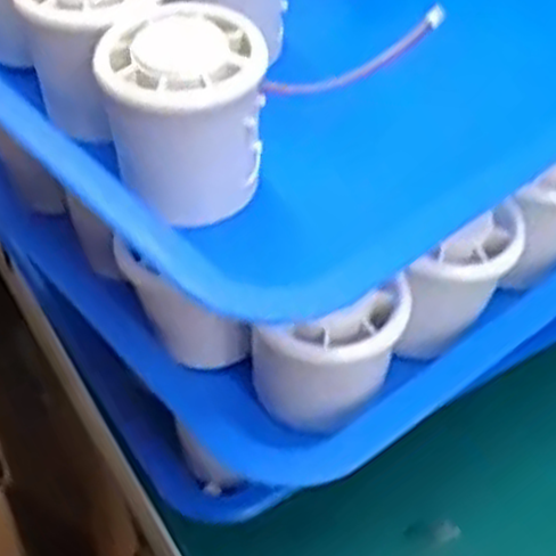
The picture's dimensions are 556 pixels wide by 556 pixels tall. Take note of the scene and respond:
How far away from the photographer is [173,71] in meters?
0.297

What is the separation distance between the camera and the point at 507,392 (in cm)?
41.2

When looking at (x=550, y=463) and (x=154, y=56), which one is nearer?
(x=154, y=56)

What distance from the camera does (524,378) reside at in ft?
1.369

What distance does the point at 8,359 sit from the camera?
1357mm

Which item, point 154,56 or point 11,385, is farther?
point 11,385

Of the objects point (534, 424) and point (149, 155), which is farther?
point (534, 424)

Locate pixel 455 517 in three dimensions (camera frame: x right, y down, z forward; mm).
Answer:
(77, 104, 391)

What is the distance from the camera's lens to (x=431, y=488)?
0.392 m

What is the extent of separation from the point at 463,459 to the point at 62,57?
23.5 cm

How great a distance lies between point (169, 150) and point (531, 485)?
8.72 inches

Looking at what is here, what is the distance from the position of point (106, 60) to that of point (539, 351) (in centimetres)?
23.7

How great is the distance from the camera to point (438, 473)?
1.291 feet

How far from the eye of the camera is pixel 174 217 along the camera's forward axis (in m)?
0.333

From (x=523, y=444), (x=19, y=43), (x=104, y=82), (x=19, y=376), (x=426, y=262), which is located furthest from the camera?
(x=19, y=376)

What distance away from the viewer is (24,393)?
1.383 metres

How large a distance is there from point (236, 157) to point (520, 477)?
0.195m

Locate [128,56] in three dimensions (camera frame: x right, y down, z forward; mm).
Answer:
(-50, -73, 305)

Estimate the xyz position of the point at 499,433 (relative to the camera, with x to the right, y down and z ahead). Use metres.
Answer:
(0.098, 0.069, 0.404)

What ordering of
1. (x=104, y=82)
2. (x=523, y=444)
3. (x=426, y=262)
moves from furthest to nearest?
(x=523, y=444), (x=426, y=262), (x=104, y=82)

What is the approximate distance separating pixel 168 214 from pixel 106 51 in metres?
0.061

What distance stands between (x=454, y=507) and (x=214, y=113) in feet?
0.669

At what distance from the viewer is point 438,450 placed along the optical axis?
39.5cm
